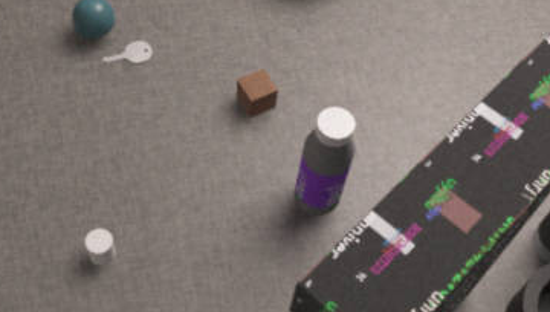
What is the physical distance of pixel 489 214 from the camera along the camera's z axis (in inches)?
15.20

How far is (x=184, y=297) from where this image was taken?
0.666m

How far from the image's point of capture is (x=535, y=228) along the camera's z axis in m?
0.728

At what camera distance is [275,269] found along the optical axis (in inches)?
27.06

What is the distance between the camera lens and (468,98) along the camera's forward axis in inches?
31.68

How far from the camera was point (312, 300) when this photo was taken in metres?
0.357

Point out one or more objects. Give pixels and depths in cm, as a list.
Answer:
- key [133, 54]: 79.9 cm
- ball [93, 17]: 77.4 cm
- block [257, 94]: 75.1 cm

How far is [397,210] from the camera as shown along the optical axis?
0.383m
